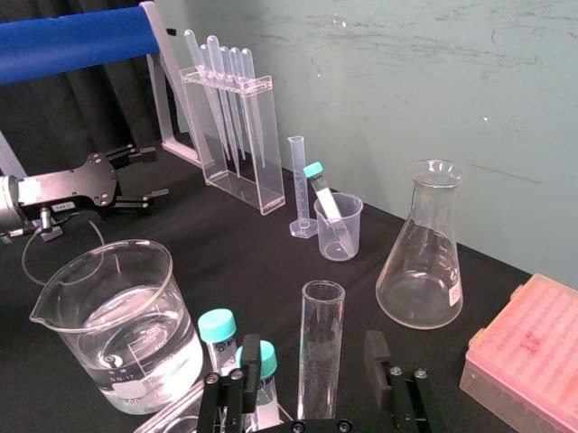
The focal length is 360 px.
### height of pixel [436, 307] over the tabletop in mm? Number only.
31

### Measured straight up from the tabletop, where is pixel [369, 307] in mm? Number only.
0

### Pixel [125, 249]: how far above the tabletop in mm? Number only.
122

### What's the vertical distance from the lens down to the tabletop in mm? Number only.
302

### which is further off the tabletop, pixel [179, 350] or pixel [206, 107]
pixel [206, 107]

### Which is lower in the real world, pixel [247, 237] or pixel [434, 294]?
pixel [247, 237]

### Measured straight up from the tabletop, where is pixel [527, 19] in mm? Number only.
213

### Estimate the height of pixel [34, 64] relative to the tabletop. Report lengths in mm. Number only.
228

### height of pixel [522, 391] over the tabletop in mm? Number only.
49

